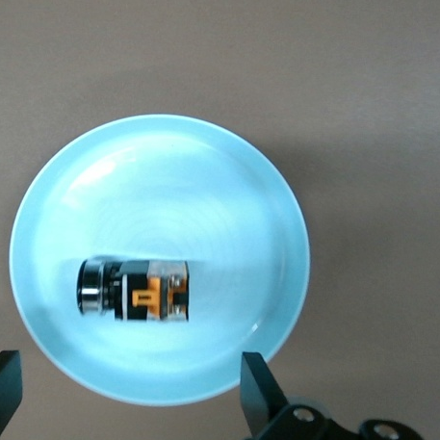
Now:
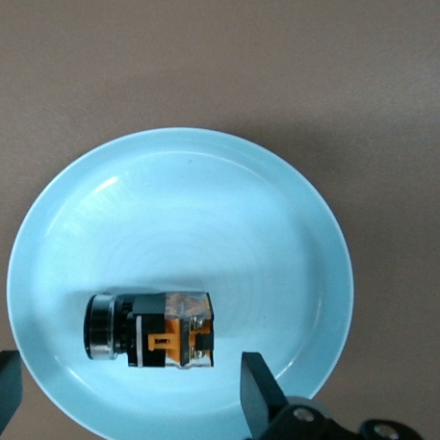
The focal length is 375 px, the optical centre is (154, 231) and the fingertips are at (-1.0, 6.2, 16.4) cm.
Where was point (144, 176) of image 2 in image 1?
[134, 157]
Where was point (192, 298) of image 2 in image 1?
[171, 264]
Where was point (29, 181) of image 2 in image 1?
[31, 160]
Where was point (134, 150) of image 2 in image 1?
[125, 134]
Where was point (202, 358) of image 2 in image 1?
[179, 314]
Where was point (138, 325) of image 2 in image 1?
[124, 282]
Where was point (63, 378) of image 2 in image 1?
[57, 337]
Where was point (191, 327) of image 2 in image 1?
[169, 286]
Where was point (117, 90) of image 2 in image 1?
[111, 83]
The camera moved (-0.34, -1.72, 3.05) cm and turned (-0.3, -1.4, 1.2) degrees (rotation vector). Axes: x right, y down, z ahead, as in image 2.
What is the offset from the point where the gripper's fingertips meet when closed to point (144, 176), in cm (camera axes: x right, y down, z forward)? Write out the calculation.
Same point in image 1: (134, 157)
Lens distortion: small
Without the rotation = (134, 157) rotated by (0.3, 1.4, -1.2) degrees = (142, 155)
Parallax in y = 155 - 176 = -21 px
Pixels from centre = 155 - 231 = -76 px
Depth = (focal length * move down - pixels from centre * move ahead) / parallax = (375 * (-1.72) - (-76) * 3.05) / (-21) = (-645 - (-231.8)) / (-21) = -413.2 / (-21) = 19.7 cm
Right of the camera = (x - centre x) * depth / focal length = (144 - 154) * 19.7 / 375 = -0.5 cm
Down from the camera = (y - centre y) * depth / focal length = (176 - 231) * 19.7 / 375 = -2.9 cm
Offset = (right, down, depth) - fingertips = (-0.5, -2.9, 19.7) - (-1.0, 6.2, 16.4) = (0.5, -9.1, 3.3) cm
Would the fingertips close on that exact spot? no
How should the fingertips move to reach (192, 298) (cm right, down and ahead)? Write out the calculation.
Same point in image 1: (171, 264)
Lens distortion: small
Without the rotation = (171, 264) rotated by (0.3, 1.4, -1.2) degrees = (181, 262)
Parallax in y = 262 - 298 = -36 px
Pixels from centre = 262 - 231 = 31 px
Depth = (focal length * move down - pixels from centre * move ahead) / parallax = (375 * (-1.72) - 31 * 3.05) / (-36) = (-645 - 94.55) / (-36) = -739.55 / (-36) = 20.5 cm
Right of the camera = (x - centre x) * depth / focal length = (192 - 154) * 20.5 / 375 = 2.1 cm
Down from the camera = (y - centre y) * depth / focal length = (298 - 231) * 20.5 / 375 = 3.7 cm
Offset = (right, down, depth) - fingertips = (2.1, 3.7, 20.5) - (-1.0, 6.2, 16.4) = (3.1, -2.5, 4.1) cm
Would the fingertips close on that exact spot? no
